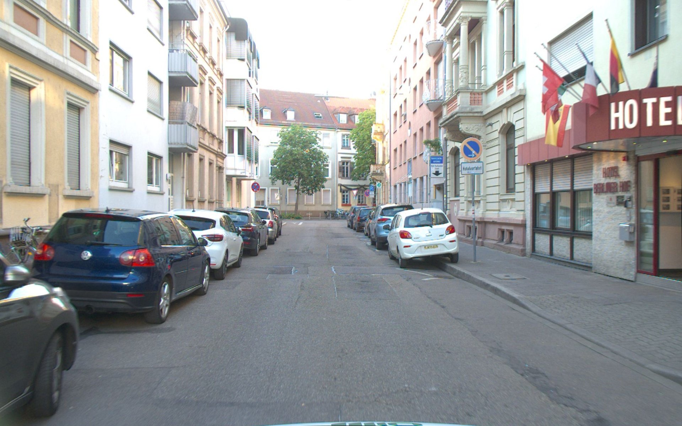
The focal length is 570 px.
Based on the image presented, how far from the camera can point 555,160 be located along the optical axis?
14.7m

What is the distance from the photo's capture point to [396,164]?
46.3m

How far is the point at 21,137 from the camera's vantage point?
38.4 ft

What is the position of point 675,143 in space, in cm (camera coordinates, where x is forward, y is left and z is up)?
(982, -563, 108)

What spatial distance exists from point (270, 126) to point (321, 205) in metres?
12.5

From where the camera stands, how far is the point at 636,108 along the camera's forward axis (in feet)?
29.1

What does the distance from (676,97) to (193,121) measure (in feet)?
61.6

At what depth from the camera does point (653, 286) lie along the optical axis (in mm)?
10237

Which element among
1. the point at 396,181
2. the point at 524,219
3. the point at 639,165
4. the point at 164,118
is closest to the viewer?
the point at 639,165

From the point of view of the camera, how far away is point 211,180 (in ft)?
104

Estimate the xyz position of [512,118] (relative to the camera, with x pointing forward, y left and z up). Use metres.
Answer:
(18.00, -5.19, 2.73)

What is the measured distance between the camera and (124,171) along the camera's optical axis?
1825 cm

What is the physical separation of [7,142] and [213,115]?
21211mm

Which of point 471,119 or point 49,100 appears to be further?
point 471,119

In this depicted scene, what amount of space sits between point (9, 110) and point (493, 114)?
47.7ft

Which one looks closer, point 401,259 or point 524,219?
point 401,259

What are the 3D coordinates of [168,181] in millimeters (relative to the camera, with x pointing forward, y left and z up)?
(22438, 6958, 1046)

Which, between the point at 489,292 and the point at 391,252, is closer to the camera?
the point at 489,292

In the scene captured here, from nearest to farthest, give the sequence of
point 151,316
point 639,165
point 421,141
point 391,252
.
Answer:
point 151,316
point 639,165
point 391,252
point 421,141

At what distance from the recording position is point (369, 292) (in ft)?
35.4

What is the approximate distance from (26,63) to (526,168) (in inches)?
509

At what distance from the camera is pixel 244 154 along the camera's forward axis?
36535 millimetres

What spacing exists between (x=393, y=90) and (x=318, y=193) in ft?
113
